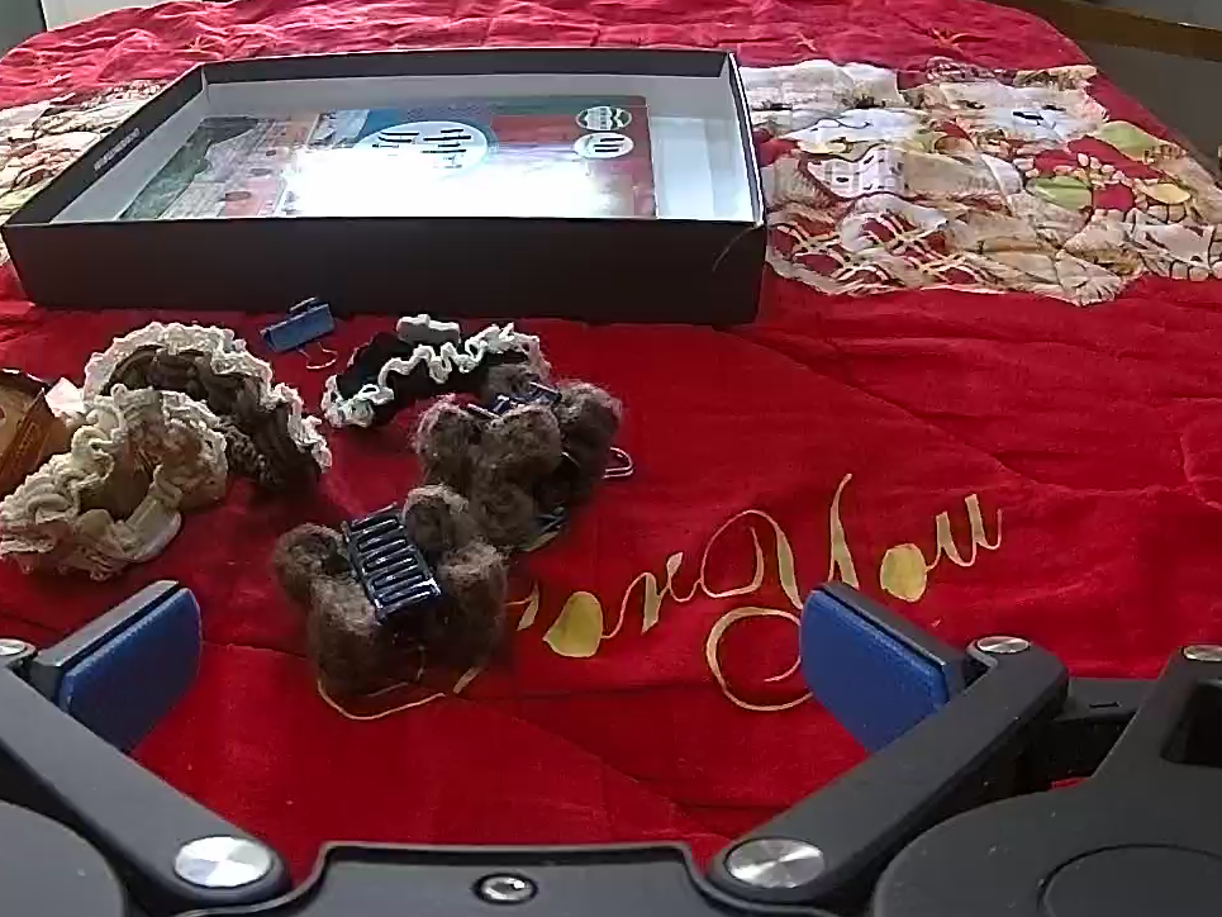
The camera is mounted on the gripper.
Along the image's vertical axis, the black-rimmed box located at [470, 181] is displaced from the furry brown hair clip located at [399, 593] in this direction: up.
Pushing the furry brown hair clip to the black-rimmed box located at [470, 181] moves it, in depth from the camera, farther
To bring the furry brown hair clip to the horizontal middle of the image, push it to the right.
